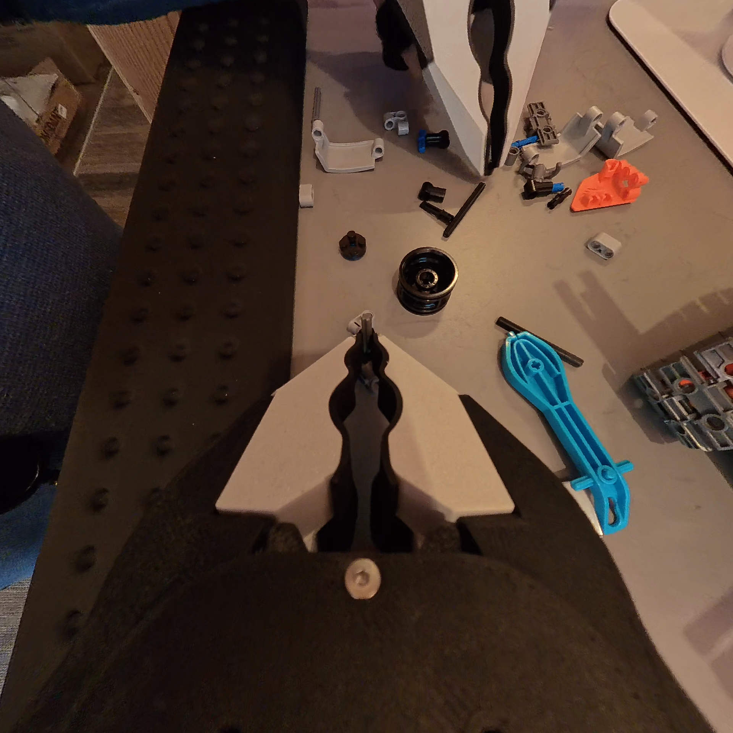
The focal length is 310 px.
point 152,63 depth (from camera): 0.518 m
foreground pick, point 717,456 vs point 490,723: point 490,723
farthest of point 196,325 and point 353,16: point 353,16
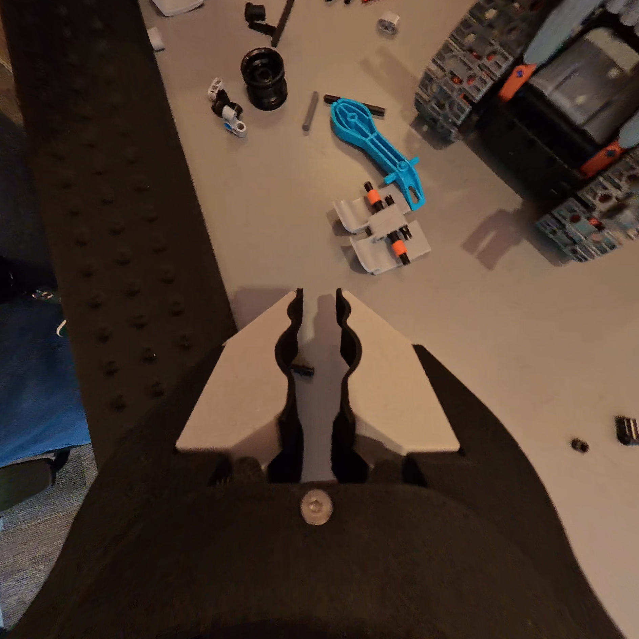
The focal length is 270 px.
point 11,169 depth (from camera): 0.181 m
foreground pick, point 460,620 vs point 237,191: point 460,620
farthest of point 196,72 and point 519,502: point 196,72
